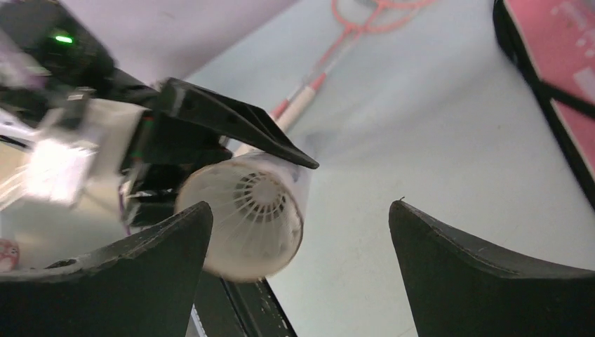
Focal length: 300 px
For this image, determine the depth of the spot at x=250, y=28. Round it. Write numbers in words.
seventy-seven centimetres
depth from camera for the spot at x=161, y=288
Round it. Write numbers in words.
ten centimetres
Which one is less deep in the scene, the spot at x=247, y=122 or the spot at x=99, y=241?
the spot at x=247, y=122
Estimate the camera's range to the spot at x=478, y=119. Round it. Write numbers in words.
fifty centimetres
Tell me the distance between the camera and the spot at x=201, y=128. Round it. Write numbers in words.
twenty-three centimetres
